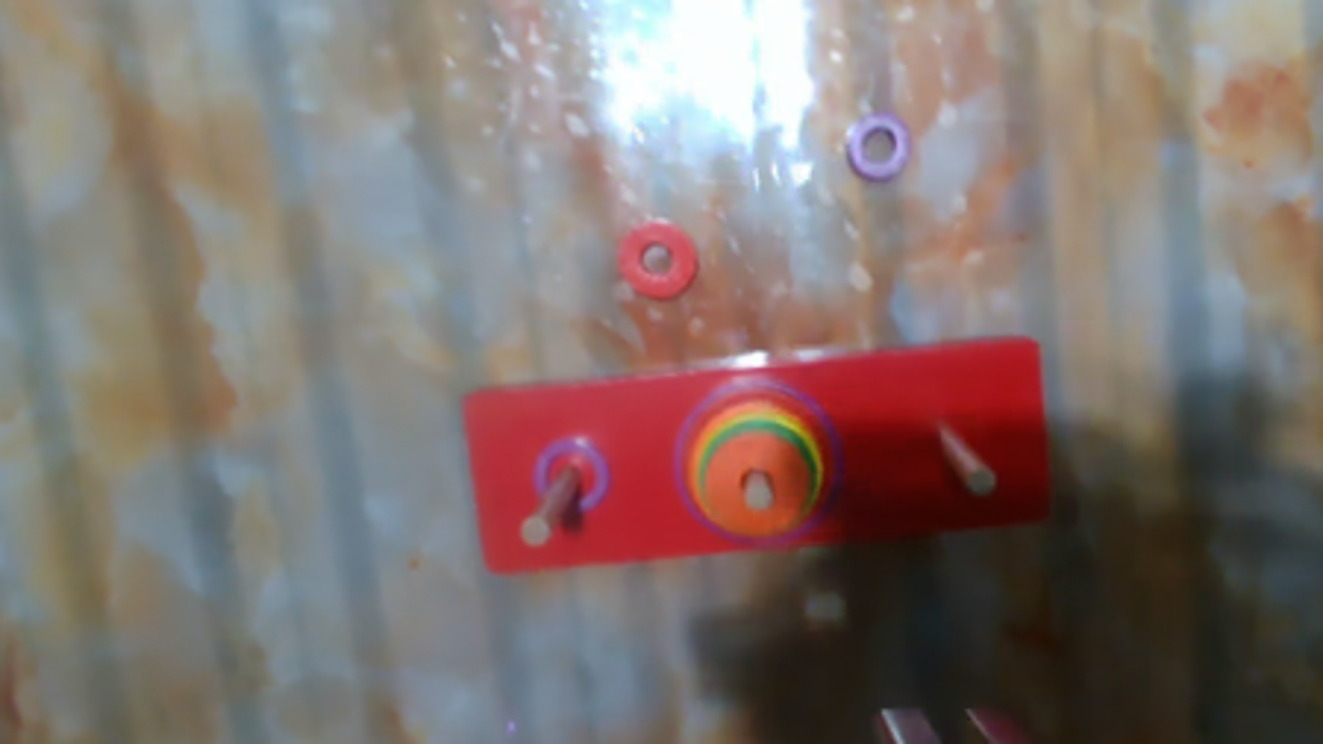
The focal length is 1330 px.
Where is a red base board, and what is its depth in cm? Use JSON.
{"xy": [962, 383], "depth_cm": 41.1}
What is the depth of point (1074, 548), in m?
0.427
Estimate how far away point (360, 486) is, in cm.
42.9
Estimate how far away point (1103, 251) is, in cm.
41.0
